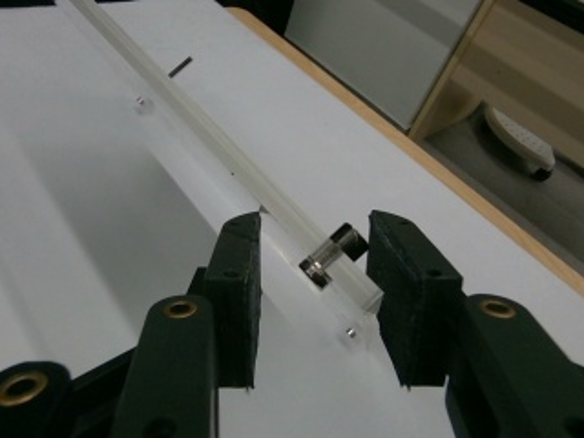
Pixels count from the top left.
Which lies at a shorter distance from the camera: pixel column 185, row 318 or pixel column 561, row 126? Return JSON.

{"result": "pixel column 185, row 318"}

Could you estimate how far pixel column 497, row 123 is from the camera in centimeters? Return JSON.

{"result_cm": 173.7}

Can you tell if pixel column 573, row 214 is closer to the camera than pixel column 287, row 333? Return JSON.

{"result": false}

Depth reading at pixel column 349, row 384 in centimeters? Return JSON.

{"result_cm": 27.2}

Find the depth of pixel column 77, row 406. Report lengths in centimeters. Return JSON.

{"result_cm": 5.9}

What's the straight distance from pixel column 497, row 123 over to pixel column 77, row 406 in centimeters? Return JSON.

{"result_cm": 196.6}

